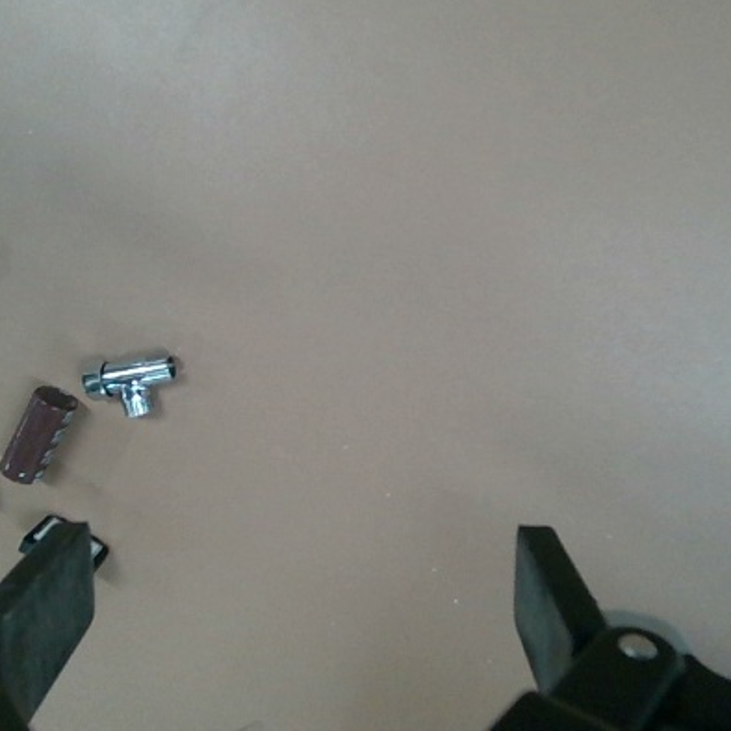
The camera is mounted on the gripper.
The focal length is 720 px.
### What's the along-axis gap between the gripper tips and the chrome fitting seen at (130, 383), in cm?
30.5 cm

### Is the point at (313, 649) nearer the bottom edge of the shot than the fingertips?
yes

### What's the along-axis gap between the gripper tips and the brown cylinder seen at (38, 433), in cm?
30.5 cm

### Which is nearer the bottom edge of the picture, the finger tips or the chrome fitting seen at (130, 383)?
the finger tips

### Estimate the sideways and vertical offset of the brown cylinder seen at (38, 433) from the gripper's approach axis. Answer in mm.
left: 196 mm and down: 57 mm

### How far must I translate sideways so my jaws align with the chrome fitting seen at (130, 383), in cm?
left: 13.3 cm

